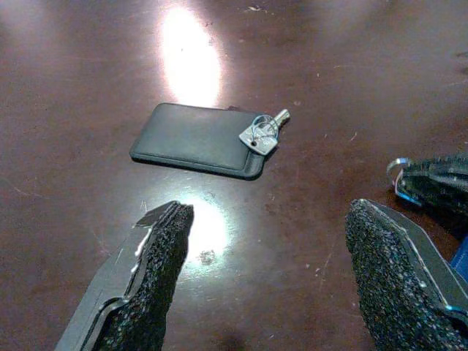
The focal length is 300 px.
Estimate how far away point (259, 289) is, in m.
0.170
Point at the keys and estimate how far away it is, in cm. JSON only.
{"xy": [262, 135], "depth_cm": 23.4}
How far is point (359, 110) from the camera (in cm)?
24.9
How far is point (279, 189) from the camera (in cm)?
21.0
